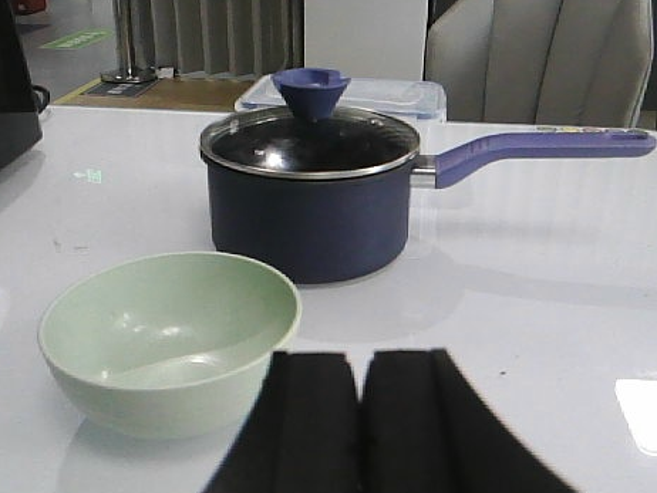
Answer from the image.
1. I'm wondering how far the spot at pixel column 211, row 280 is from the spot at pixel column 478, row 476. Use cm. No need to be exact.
Roughly 38 centimeters in a straight line.
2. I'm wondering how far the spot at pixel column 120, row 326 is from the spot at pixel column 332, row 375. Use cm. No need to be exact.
Roughly 36 centimeters in a straight line.
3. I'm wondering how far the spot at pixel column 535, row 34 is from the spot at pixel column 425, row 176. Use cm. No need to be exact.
Roughly 114 centimeters in a straight line.
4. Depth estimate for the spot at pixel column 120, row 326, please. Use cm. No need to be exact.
I'd estimate 45 centimeters.
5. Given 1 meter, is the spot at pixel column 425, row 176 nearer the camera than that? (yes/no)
Yes.
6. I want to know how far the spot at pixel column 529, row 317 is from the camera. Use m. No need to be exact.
Its depth is about 0.49 meters.
